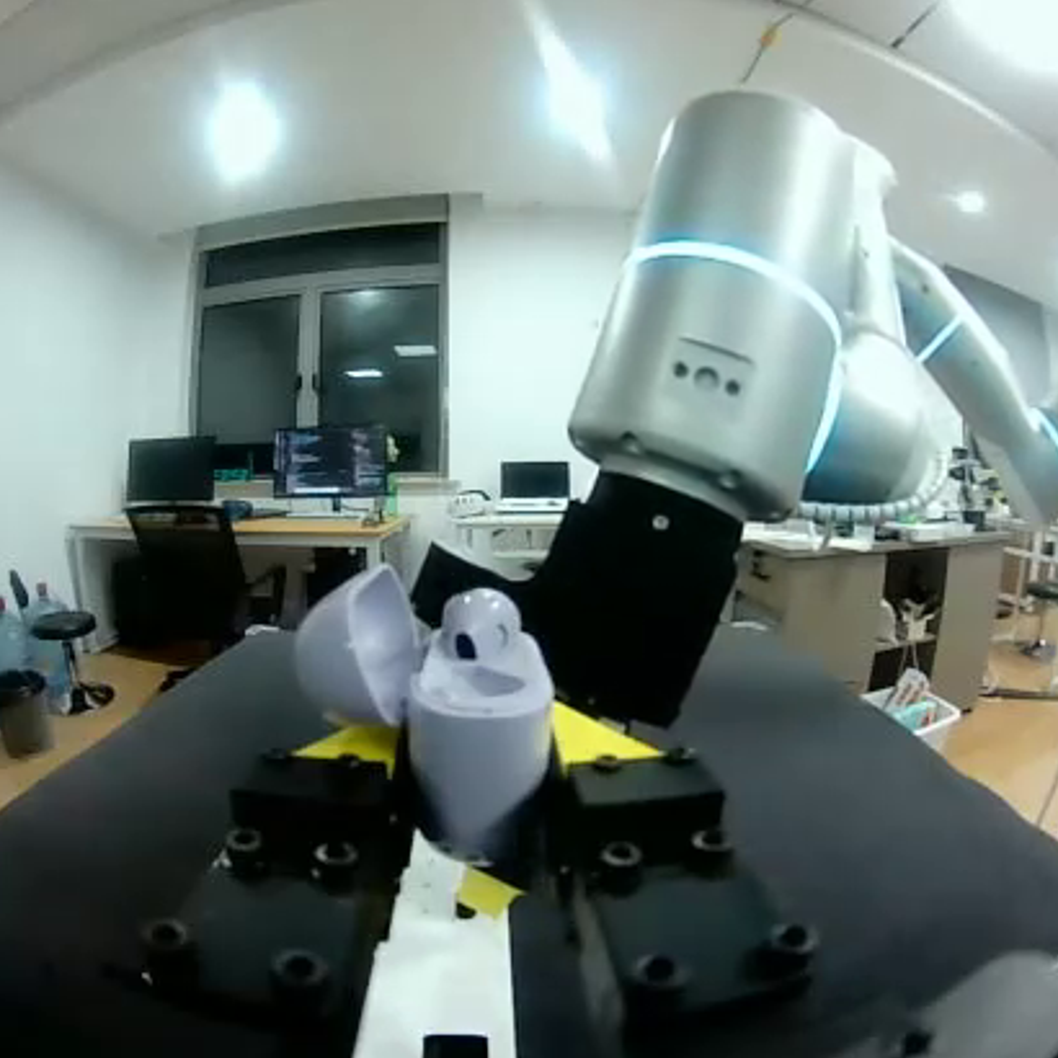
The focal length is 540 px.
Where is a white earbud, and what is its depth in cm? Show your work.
Position in the image: (483, 620)
Endpoints: (441, 621), (521, 629)
Size in the image = √((521 − 441)² + (629 − 621)²) = 80 px
True size ≈ 1.6 cm
Distance = focal length × true size ÷ size in the image = 540 × 1.6 ÷ 80 = 10.8 cm
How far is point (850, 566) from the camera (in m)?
1.245
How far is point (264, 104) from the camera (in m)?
1.690
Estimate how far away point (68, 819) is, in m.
0.230
